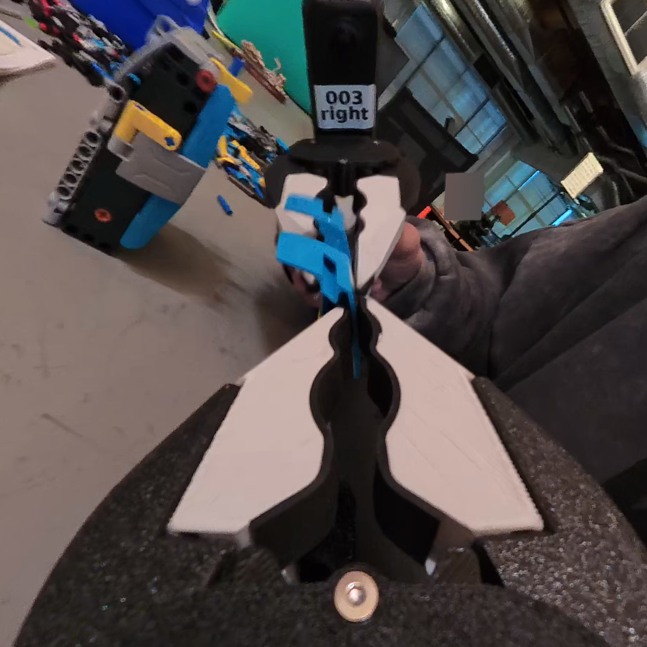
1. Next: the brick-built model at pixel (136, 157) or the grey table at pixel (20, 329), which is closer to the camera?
Of the grey table at pixel (20, 329) and the brick-built model at pixel (136, 157), the one nearer the lens is the grey table.
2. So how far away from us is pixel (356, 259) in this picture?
Pixel (356, 259) is at a depth of 18.0 centimeters.
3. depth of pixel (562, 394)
The distance from the camera to pixel (562, 394) is 28.0 centimeters.
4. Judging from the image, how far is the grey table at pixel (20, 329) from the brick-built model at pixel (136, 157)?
Straight-line distance, the grey table at pixel (20, 329) to the brick-built model at pixel (136, 157): 9.1 centimeters.
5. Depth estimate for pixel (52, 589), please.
From the viewpoint of this photo, pixel (52, 589) is 5.8 centimeters away.
